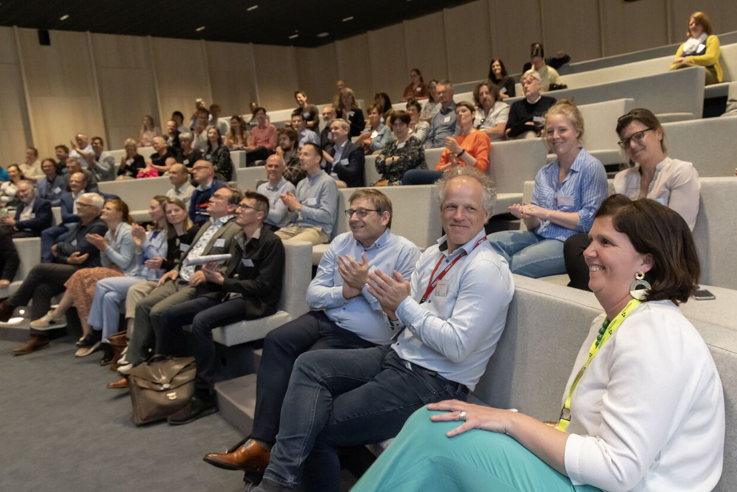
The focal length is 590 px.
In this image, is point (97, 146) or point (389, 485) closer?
point (389, 485)

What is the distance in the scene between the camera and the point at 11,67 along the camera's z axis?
34.6 ft

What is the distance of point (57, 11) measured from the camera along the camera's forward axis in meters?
9.74

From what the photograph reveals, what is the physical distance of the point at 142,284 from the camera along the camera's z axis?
3993 mm

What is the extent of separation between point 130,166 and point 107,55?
5.26 m

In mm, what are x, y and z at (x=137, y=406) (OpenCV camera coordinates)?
(-1185, 823, 2971)

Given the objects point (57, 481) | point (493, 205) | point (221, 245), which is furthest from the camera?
point (221, 245)

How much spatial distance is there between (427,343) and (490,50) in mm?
11328

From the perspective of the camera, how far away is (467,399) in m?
1.97

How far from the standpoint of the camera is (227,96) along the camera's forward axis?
13710 millimetres

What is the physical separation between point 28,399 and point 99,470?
1.30 meters

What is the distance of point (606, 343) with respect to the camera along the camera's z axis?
1206 millimetres

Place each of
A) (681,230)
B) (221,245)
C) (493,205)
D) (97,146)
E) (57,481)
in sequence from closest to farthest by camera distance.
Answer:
1. (681,230)
2. (493,205)
3. (57,481)
4. (221,245)
5. (97,146)

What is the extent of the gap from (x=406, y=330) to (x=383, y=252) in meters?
0.62

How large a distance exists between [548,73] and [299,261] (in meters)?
4.33

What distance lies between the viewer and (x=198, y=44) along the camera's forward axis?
13.2 meters

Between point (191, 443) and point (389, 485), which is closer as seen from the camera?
point (389, 485)

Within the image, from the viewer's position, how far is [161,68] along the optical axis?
496 inches

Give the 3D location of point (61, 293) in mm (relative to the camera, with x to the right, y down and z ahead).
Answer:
(-2642, 404, 4961)

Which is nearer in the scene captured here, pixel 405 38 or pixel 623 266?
pixel 623 266

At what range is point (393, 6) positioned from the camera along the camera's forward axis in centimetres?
1178

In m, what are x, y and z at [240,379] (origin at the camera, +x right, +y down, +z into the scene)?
(-0.69, 0.73, 3.17)

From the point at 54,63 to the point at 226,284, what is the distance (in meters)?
10.1
